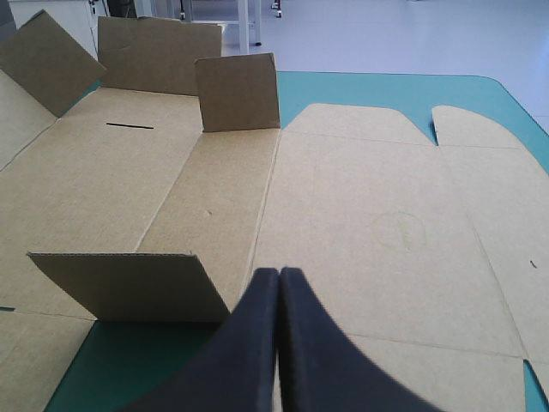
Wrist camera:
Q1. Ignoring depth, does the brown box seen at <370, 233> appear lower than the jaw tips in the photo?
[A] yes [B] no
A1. [B]

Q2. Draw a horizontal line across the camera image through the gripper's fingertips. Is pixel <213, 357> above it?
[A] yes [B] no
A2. [B]

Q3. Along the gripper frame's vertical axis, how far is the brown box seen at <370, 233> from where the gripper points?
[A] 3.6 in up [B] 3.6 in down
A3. [B]

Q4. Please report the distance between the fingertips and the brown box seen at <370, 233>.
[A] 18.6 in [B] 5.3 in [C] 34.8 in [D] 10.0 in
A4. [D]

